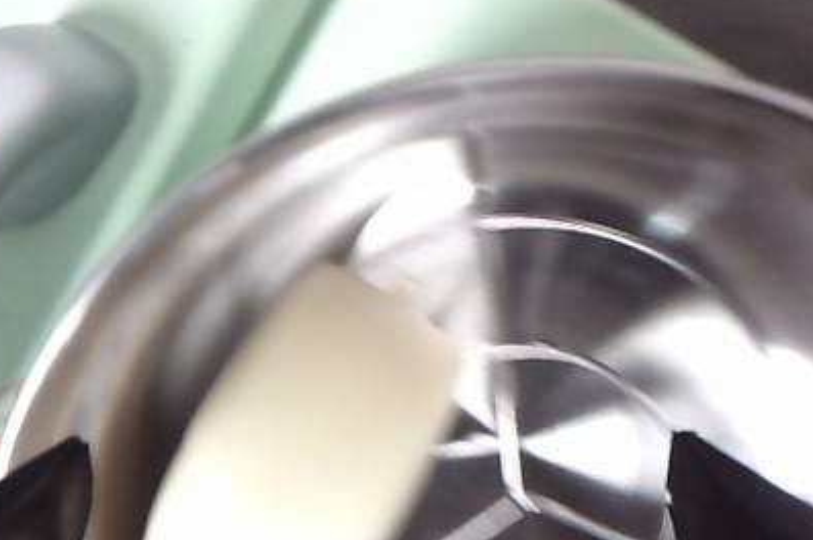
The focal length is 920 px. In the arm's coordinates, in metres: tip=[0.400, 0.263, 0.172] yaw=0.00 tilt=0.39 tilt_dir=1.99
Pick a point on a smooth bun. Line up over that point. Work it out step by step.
Smooth bun: pixel (295, 463)
Spot straight below the gripper: (398, 446)
Offset right in the picture ≈ -0.015 m
Offset up in the picture ≈ -0.002 m
Picture right, in the arm's axes = (cos(yaw), sin(yaw)) = (cos(0.00), sin(0.00)) = (1.000, 0.000)
Picture up, in the arm's axes = (-sin(yaw), cos(yaw)) = (0.000, 1.000)
Move = offset right × picture right + offset up × picture up = -0.015 × (1.000, 0.000) + (-0.002) × (0.000, 1.000) = (-0.015, -0.002) m
Goal = tip + move = (0.400, 0.263) + (-0.015, -0.002) = (0.385, 0.261) m
Distance to move = √((-0.015)² + (-0.002)²) = 0.015 m
Lined up already (within 0.02 m)? 0.015 < 0.02, so yes
